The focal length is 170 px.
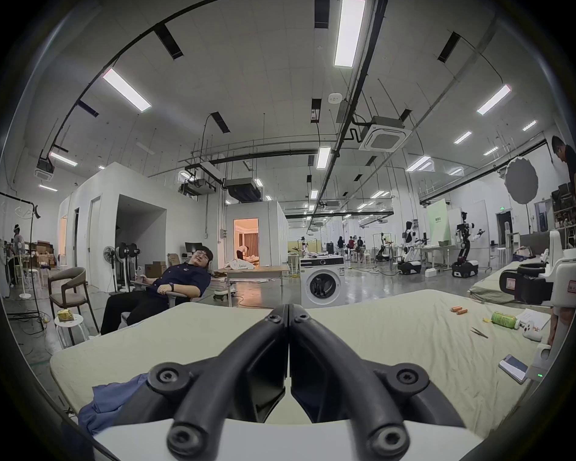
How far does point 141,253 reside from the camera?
463.7 centimetres

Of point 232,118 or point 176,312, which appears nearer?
point 176,312

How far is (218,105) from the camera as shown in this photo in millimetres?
4168

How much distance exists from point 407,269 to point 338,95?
15.116ft

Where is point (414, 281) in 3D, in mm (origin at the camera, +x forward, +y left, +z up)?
(3277, -3031, -1221)

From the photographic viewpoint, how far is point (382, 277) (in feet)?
14.408

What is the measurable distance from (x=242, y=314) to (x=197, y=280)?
0.672 meters

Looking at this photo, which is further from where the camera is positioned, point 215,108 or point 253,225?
point 253,225

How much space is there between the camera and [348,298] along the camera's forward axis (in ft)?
9.649

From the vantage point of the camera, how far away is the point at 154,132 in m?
4.542

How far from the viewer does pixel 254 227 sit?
7.789 metres

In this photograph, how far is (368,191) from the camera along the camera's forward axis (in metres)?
8.829

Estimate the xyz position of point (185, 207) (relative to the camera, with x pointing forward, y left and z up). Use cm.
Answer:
(577.0, 389.3, 87.8)

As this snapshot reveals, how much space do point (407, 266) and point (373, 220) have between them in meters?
4.638

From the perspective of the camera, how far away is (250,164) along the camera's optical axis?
8.237 meters

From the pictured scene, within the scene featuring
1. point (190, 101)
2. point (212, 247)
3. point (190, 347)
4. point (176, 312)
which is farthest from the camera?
point (212, 247)

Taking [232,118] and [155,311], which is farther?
[232,118]

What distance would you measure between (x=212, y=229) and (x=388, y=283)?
6.500 m

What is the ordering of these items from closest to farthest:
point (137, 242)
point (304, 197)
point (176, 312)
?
point (176, 312)
point (137, 242)
point (304, 197)

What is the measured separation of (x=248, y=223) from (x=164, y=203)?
385.6 centimetres

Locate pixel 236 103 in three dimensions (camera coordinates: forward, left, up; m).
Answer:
(4.243, 1.603, 3.929)

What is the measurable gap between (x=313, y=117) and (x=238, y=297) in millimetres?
5943

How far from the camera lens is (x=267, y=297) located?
336.8cm
